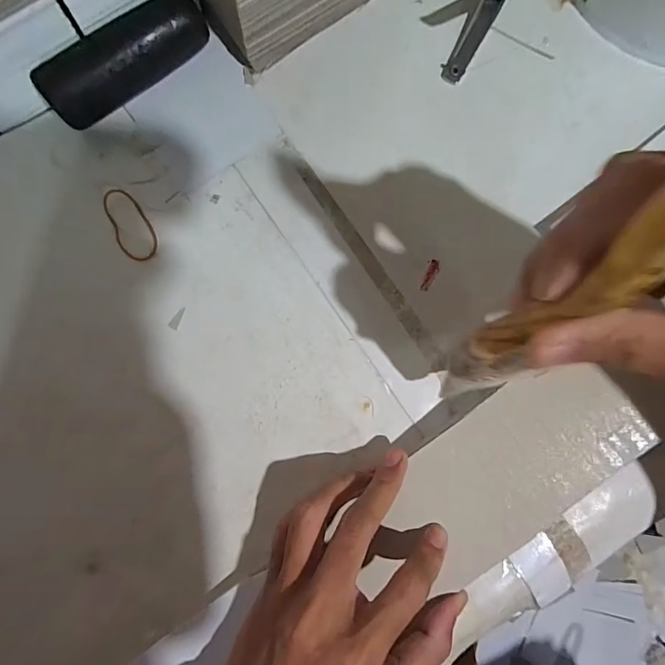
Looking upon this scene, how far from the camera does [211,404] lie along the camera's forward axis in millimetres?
274

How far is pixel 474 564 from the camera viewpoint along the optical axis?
243 mm

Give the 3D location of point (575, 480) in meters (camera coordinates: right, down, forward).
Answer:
(0.136, 0.083, 0.237)

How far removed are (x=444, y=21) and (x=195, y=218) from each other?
8.32 inches

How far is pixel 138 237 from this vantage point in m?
0.283

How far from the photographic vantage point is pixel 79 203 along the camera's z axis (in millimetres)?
287

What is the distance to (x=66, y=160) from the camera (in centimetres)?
29.2

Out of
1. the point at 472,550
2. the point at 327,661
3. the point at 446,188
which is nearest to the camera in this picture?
the point at 327,661

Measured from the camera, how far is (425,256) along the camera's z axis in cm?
28.1

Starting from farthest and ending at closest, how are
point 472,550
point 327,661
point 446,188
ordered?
point 446,188 → point 472,550 → point 327,661

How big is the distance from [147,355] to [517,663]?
101.1cm

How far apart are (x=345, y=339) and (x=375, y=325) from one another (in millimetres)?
21

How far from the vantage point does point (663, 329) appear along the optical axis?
0.128 metres

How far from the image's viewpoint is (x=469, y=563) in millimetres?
244

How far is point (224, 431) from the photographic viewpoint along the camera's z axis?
271mm

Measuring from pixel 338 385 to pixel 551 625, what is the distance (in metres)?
0.937

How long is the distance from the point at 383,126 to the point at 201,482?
0.253 meters

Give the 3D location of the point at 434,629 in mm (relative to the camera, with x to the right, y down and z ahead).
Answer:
(56, 161, 230)

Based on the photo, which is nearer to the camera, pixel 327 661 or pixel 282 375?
pixel 327 661

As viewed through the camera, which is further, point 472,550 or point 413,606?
point 472,550

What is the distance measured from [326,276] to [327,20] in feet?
0.563

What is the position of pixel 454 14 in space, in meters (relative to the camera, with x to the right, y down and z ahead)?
(0.082, -0.212, 0.294)
